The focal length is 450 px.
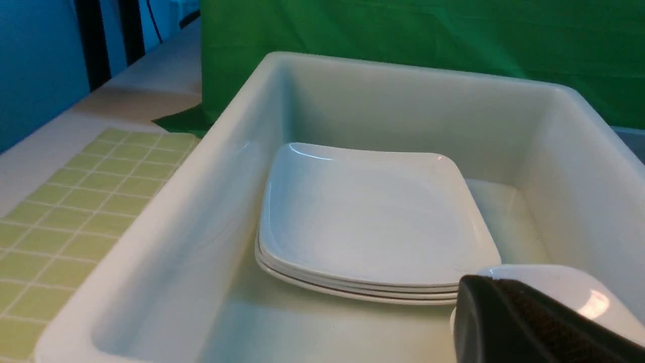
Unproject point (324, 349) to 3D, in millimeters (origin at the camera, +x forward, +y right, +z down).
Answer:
(382, 0, 136)

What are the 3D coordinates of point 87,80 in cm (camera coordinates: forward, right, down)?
(91.4, -47.4, -21.2)

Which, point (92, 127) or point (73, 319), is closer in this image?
point (73, 319)

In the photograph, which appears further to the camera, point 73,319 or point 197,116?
point 197,116

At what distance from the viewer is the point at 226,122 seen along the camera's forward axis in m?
0.416

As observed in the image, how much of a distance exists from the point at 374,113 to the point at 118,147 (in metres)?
0.368

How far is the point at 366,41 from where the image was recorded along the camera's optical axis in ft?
2.019

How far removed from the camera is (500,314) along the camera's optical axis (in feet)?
0.283

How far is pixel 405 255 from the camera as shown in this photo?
0.460m

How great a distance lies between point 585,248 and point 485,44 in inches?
11.48

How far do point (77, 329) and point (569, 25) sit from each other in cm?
60.9

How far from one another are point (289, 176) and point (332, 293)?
168 mm

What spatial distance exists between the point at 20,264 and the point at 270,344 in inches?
10.73

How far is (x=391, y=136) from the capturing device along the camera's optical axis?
0.619 metres

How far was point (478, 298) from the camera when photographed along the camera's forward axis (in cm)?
9.2

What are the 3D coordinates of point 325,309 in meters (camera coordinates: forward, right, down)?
(0.418, 0.000, 0.112)

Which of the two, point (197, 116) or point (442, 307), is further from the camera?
point (197, 116)

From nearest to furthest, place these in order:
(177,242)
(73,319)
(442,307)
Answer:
(73,319), (177,242), (442,307)

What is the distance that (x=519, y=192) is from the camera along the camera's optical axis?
23.70 inches

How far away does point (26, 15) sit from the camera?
74.6cm

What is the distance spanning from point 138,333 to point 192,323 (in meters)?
0.090

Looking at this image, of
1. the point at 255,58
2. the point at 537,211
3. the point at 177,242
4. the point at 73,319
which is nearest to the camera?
the point at 73,319

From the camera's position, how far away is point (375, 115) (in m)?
0.604
